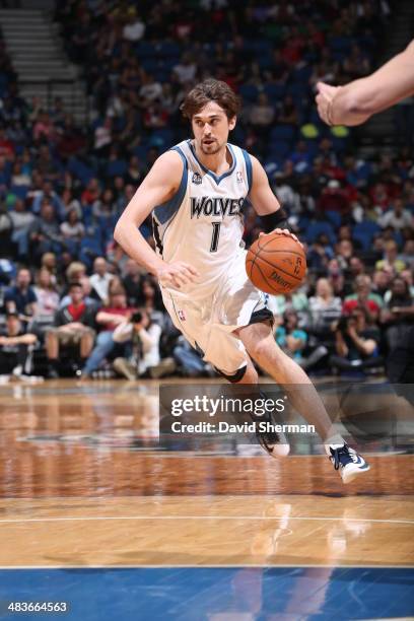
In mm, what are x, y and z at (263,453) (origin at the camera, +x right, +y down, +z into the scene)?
(407, 1030, 7789)

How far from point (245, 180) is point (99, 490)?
2.00 meters

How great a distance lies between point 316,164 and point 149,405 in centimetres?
976

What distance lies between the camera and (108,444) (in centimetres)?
820

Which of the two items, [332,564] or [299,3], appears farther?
[299,3]

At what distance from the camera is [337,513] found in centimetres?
532

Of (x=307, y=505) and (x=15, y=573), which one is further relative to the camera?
(x=307, y=505)

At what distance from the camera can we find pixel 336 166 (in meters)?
20.2

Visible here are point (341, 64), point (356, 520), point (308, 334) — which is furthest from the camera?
point (341, 64)

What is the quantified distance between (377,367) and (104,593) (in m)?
11.9

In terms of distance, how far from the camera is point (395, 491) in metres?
5.98

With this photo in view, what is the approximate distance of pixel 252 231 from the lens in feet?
57.7

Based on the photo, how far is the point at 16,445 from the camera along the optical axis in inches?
324

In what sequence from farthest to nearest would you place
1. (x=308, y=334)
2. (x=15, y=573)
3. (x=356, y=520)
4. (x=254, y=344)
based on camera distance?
1. (x=308, y=334)
2. (x=254, y=344)
3. (x=356, y=520)
4. (x=15, y=573)

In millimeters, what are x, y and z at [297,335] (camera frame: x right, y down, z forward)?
(1320, 361, 15664)

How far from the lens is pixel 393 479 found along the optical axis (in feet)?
21.1

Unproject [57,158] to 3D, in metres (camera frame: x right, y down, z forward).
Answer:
(-2.91, -2.95, 20.98)

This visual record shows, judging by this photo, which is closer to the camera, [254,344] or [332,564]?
[332,564]

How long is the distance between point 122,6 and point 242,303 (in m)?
18.8

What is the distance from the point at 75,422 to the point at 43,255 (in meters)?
8.45

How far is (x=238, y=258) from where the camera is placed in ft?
21.0

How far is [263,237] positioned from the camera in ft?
20.0

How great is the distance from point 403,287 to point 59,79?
1078 centimetres
